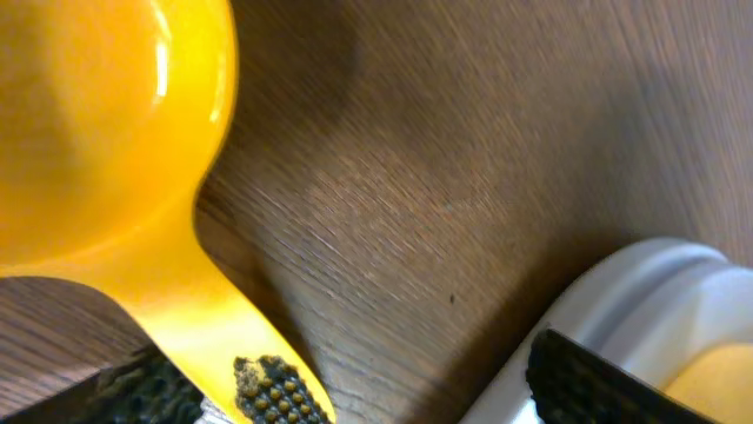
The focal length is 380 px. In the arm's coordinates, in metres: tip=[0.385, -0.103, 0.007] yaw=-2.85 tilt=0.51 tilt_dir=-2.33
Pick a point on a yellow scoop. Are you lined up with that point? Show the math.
Yellow scoop: pixel (119, 75)
Where the gripper would land: (341, 310)
Error right in the image ≈ -0.049 m
Error up in the image ≈ 0.063 m
Image right, in the arm's axes = (cos(yaw), sin(yaw)) = (cos(-2.85), sin(-2.85)) = (-0.958, -0.287)
Image up, in the arm's axes = (-sin(yaw), cos(yaw)) = (0.287, -0.958)
Move = error right × image right + error up × image up = -0.049 × (-0.958, -0.287) + 0.063 × (0.287, -0.958) = (0.065, -0.046) m
Goal = tip + move = (0.385, -0.103) + (0.065, -0.046) = (0.450, -0.149) m
Distance to move = √(0.065² + (-0.046)²) = 0.080 m
Lined up (within 0.02 m)? 0.080 ≥ 0.02, so no
